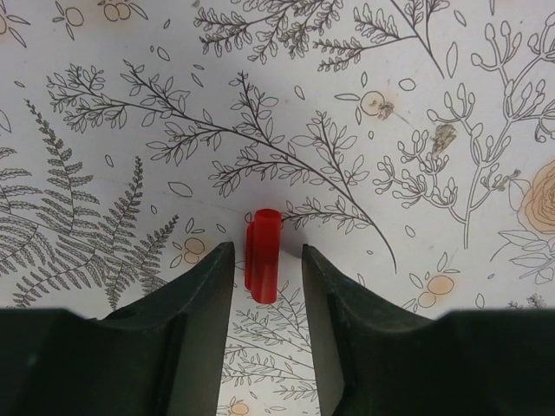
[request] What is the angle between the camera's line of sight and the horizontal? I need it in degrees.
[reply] approx. 66 degrees
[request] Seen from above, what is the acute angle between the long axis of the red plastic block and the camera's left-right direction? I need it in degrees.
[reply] approx. 86 degrees
